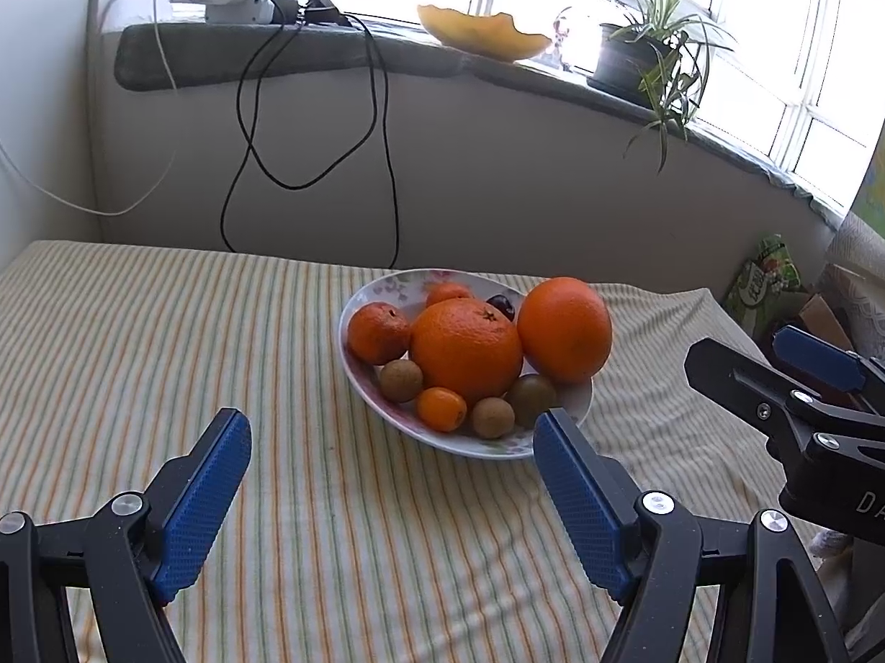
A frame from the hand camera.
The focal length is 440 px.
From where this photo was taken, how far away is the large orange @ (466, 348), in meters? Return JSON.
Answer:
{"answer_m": 0.244}
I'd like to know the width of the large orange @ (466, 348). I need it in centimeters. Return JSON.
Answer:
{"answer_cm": 7.0}
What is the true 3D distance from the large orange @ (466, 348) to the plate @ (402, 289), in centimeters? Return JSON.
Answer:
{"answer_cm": 10.0}
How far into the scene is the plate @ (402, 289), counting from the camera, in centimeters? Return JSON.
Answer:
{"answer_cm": 33.3}
